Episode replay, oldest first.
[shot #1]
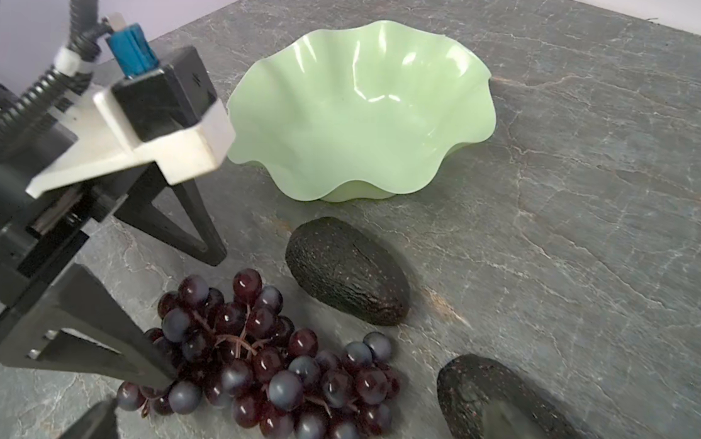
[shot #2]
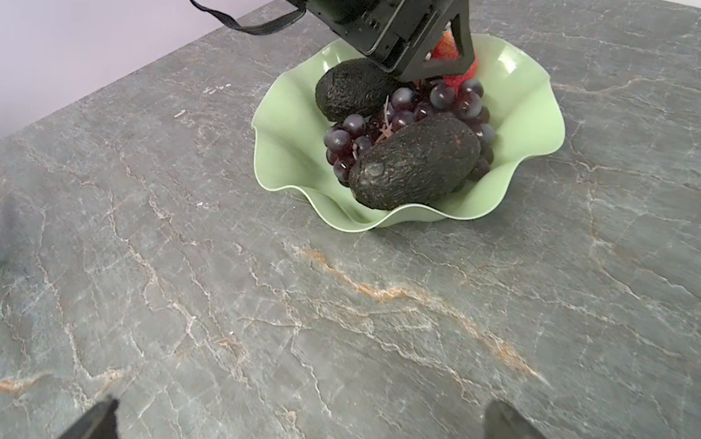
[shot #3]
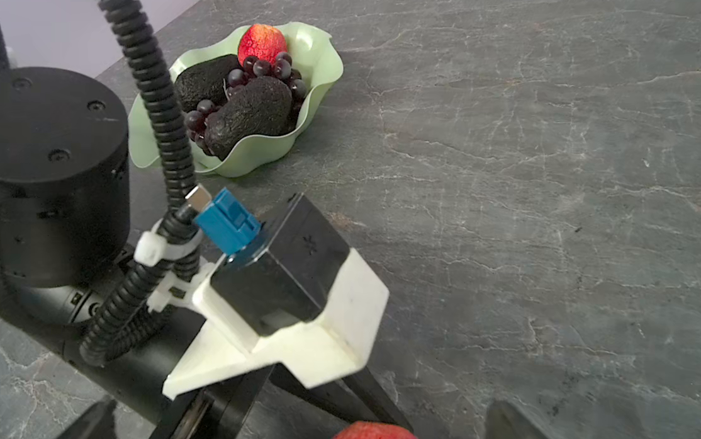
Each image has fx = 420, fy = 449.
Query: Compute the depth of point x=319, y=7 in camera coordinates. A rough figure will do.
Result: About 619 millimetres from the camera.
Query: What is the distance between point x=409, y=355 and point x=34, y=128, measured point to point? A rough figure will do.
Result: Best guess: 225 millimetres.
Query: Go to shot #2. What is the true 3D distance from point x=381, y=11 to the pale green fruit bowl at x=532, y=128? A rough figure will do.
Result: I get 130 millimetres.
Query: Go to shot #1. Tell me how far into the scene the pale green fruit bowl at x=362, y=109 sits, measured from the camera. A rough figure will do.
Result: Somewhere near 433 millimetres.
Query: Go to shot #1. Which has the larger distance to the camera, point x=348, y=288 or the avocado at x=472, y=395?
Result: It's point x=348, y=288.
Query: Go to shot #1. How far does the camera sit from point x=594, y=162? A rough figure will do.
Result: Maybe 373 millimetres.
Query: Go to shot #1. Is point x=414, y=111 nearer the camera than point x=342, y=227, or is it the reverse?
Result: The nearer one is point x=342, y=227.
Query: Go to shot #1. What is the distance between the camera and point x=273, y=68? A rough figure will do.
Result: The camera is 406 millimetres from point x=273, y=68.
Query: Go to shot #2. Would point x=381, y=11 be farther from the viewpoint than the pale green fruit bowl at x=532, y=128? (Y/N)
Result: N
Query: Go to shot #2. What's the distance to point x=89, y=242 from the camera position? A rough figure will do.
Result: Depth: 368 millimetres.
